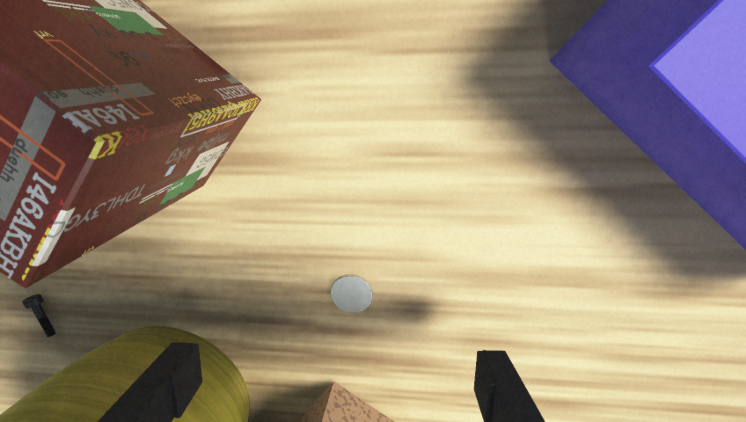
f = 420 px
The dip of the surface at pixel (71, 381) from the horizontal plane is 87°.
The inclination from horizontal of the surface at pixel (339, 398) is 90°.
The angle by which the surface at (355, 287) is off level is 0°.
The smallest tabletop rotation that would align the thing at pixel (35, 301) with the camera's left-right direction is 77°.
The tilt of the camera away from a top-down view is 21°.
